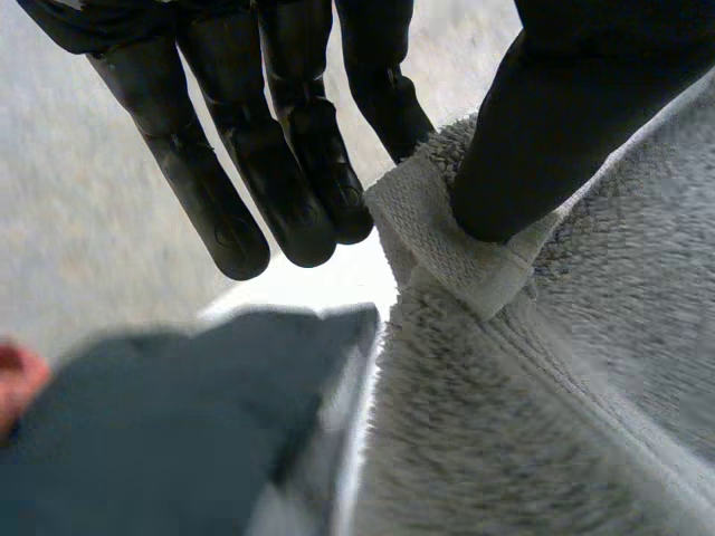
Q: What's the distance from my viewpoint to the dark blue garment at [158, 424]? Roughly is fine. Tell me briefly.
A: 27 cm from the camera.
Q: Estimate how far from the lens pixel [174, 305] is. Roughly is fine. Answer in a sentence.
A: It's 63 cm away.
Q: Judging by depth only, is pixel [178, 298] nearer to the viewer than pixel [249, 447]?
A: Nope.
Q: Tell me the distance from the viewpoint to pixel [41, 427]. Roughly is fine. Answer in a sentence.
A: Its depth is about 28 cm.
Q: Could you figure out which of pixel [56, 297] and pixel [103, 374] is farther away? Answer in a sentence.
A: I think pixel [56, 297].
